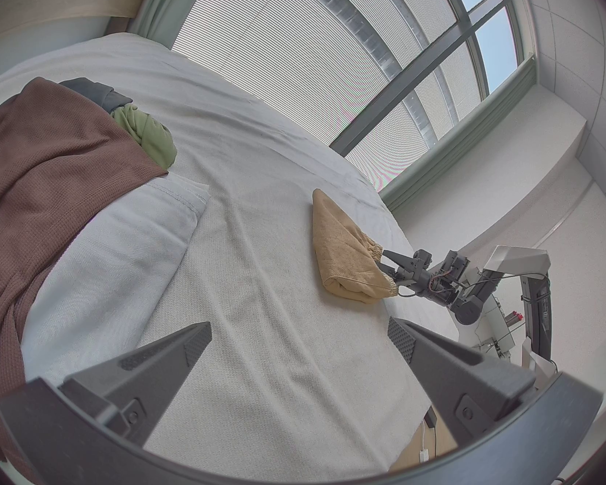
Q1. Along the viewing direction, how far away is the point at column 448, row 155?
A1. about 1.503 m

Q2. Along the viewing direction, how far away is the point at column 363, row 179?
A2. about 1.388 m

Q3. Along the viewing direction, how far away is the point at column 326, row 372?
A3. about 0.233 m

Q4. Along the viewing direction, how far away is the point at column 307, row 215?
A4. about 0.437 m

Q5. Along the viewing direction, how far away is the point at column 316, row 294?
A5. about 0.314 m

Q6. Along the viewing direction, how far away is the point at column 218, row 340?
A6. about 0.173 m

